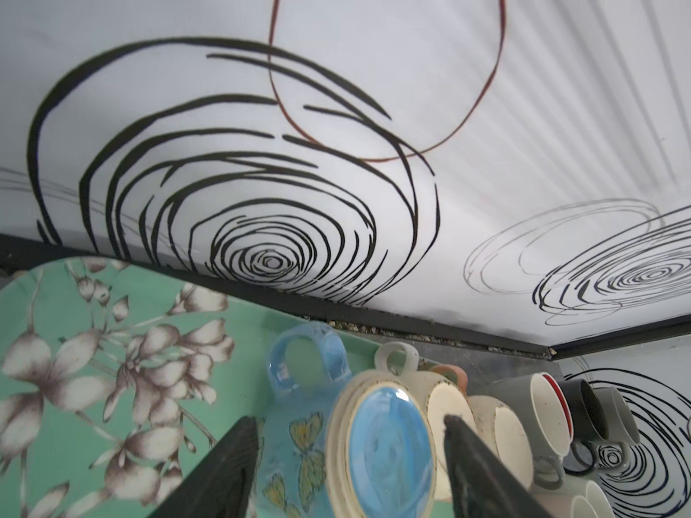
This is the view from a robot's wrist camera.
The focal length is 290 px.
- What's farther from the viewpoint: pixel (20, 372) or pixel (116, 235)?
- Pixel (116, 235)
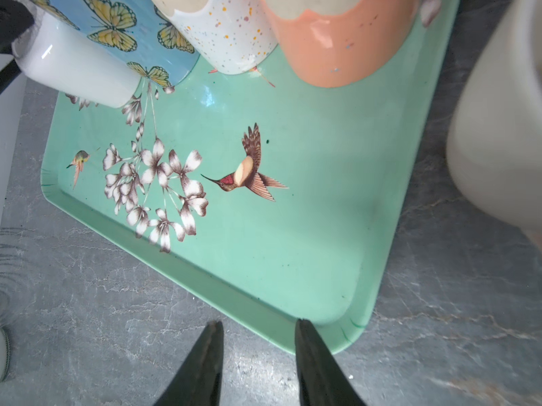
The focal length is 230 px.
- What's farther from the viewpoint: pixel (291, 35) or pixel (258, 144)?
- Pixel (258, 144)
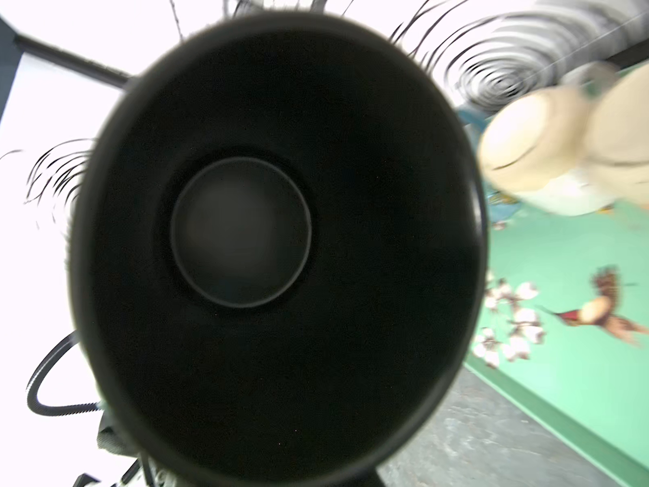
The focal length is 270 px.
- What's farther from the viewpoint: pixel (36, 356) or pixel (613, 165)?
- Pixel (36, 356)
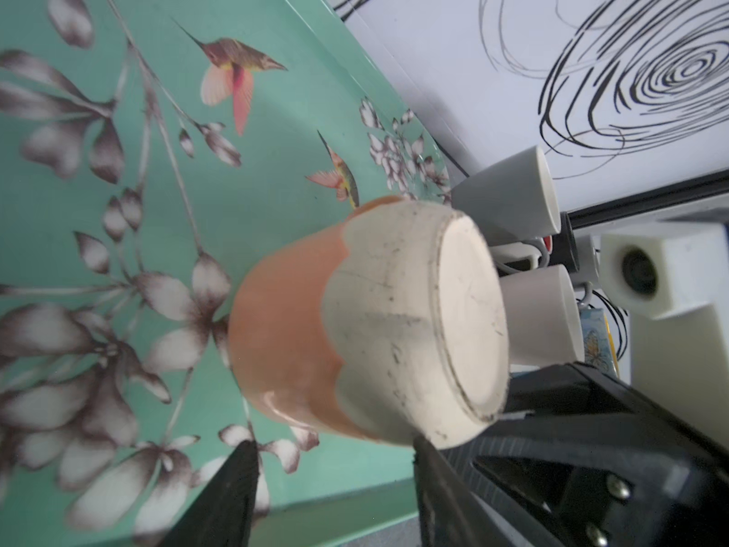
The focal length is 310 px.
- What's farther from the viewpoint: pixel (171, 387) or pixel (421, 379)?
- Pixel (171, 387)
